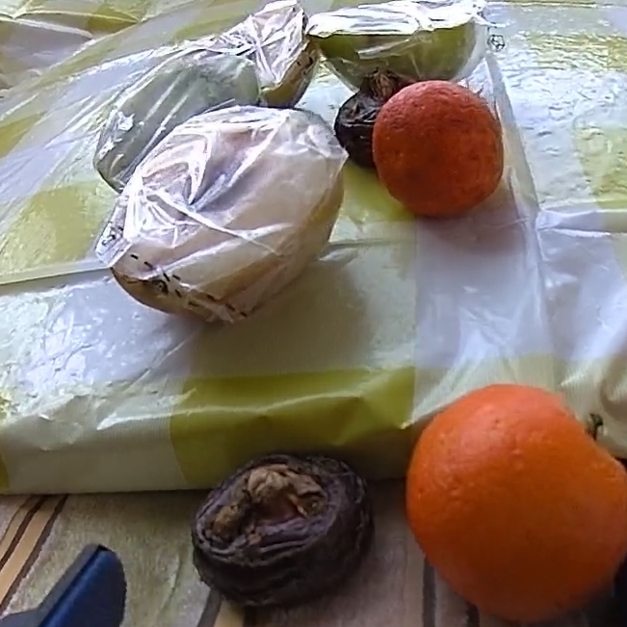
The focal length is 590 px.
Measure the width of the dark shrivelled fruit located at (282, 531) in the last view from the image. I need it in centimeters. 3.6 cm.
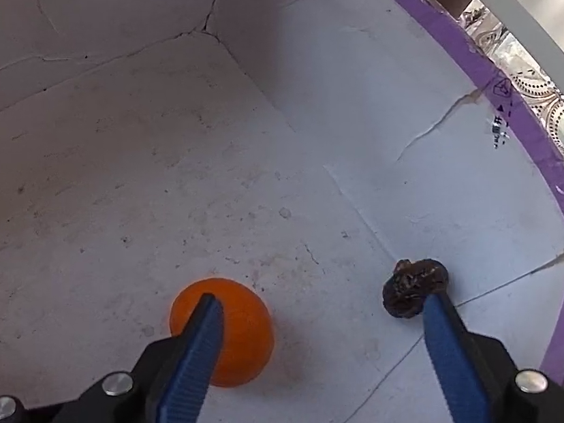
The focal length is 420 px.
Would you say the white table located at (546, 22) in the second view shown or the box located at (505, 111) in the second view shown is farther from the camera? The white table.
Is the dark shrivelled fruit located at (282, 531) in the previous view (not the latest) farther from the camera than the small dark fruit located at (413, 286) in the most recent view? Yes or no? No.
